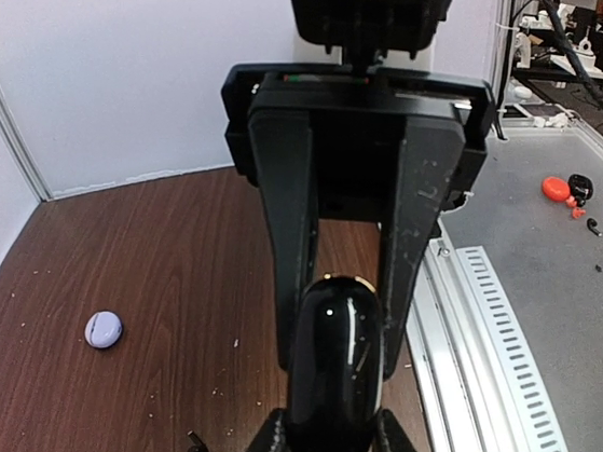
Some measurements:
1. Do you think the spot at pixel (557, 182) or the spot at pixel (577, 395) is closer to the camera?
spot at pixel (577, 395)
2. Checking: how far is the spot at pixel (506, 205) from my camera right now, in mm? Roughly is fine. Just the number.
482
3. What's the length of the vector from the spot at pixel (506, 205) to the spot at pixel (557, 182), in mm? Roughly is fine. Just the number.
107
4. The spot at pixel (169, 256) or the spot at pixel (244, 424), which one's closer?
spot at pixel (244, 424)
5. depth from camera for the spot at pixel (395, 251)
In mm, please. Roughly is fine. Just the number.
98
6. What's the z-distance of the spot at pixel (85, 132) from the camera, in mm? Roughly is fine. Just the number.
651
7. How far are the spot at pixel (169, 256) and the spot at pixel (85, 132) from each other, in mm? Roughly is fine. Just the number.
384
